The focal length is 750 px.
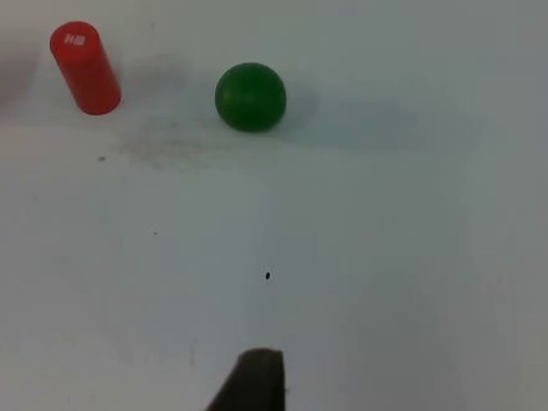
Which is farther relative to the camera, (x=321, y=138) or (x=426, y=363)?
(x=321, y=138)

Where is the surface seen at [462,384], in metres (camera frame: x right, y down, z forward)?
(0.102, 0.097, 0.407)

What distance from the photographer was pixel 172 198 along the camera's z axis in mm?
465

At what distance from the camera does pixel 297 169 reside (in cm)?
47.2

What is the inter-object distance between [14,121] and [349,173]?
216 millimetres

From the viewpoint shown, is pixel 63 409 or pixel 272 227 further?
pixel 272 227

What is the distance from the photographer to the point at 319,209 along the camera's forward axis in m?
0.458

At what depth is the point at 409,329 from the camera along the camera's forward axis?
42.2 centimetres

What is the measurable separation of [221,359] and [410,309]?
0.359 feet

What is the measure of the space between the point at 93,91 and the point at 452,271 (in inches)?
9.55

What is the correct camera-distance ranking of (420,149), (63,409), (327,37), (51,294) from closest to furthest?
(63,409), (51,294), (420,149), (327,37)

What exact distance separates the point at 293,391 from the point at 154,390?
7.4 centimetres

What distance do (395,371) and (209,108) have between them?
20.6 cm

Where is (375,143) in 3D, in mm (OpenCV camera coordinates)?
(65, -40, 479)

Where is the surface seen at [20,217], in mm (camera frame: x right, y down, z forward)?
(-150, 7, 463)

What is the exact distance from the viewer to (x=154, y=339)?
426 millimetres

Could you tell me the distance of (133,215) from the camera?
0.461 meters

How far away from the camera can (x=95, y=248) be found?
45.2cm

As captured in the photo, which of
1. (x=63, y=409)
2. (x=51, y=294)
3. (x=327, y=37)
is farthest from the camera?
(x=327, y=37)

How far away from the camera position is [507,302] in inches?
16.82

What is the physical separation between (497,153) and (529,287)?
0.091 metres

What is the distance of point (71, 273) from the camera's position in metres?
0.445
